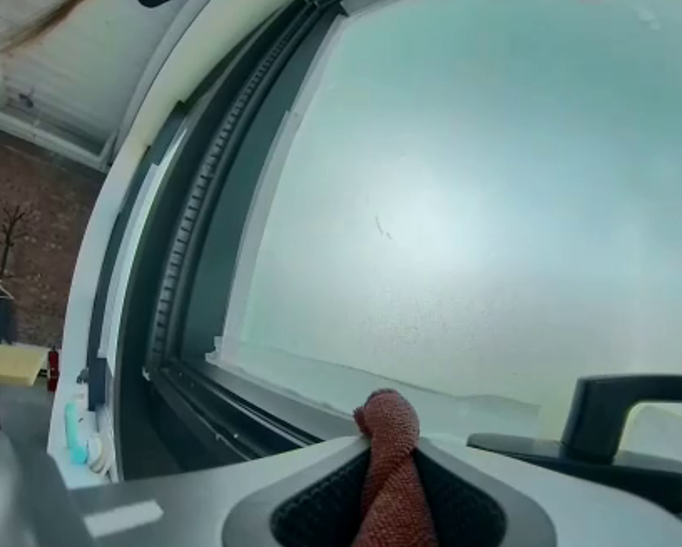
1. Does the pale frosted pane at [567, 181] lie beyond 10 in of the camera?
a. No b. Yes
a
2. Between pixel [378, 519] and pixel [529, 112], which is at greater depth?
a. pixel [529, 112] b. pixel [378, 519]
a
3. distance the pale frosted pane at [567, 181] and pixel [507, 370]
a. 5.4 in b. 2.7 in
a
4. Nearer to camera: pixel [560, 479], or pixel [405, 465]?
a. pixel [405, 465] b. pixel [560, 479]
b
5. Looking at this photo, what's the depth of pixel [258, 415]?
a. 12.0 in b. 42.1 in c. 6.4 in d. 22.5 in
c
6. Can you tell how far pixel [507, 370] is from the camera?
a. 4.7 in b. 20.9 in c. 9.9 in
a
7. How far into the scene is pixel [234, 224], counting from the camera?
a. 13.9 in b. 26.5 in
a
